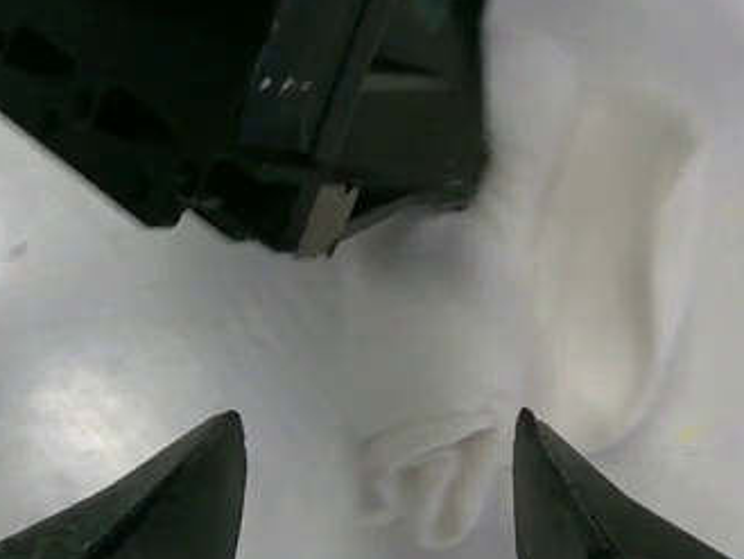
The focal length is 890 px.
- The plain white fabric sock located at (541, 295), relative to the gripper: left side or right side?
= right
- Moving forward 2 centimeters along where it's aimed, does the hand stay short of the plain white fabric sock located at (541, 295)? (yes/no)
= Yes
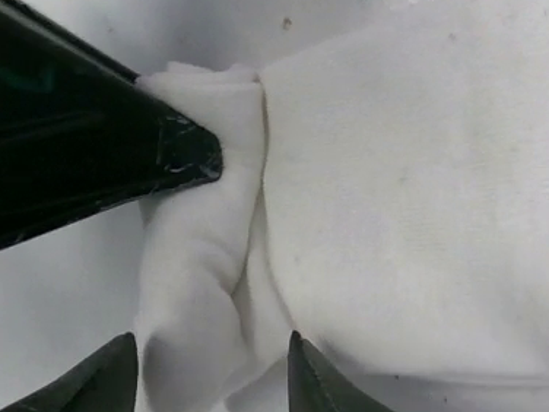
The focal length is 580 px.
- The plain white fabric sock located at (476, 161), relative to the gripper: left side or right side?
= right
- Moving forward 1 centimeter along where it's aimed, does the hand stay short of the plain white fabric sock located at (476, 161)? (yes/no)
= Yes
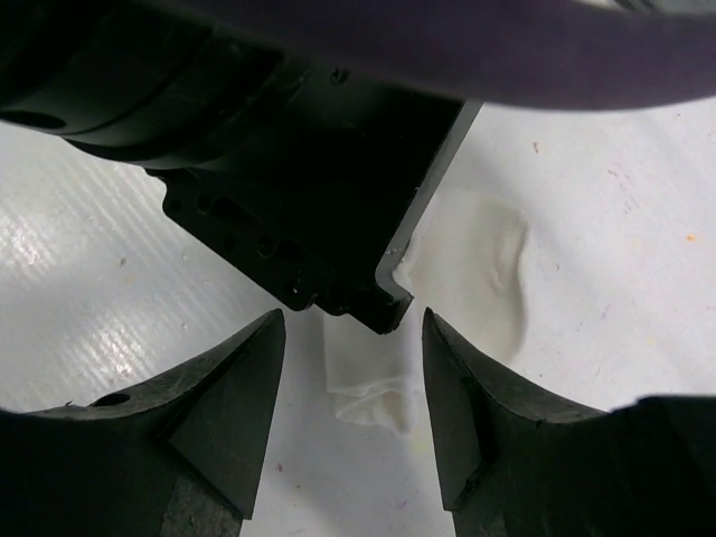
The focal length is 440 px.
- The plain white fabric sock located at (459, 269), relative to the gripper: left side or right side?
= right
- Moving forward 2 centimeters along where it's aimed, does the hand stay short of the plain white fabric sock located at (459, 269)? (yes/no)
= Yes
